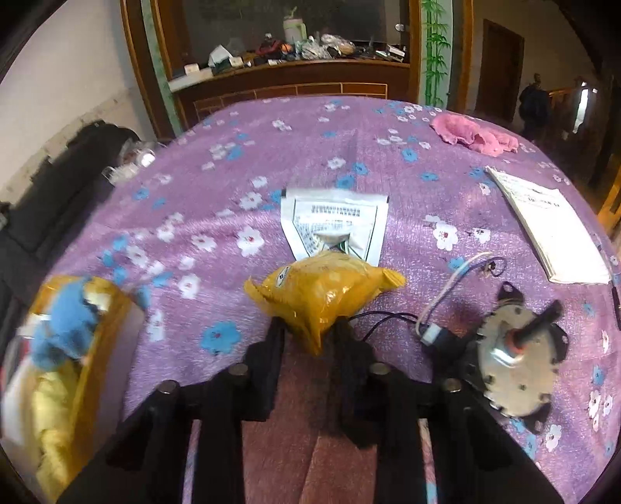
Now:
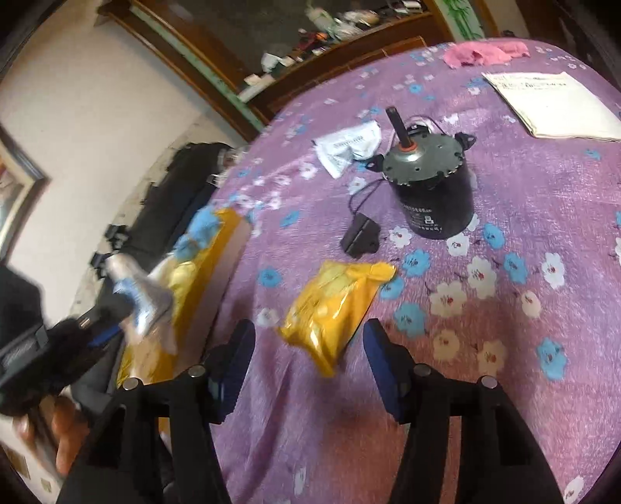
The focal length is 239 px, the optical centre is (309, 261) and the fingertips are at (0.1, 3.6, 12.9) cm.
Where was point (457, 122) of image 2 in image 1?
[487, 243]
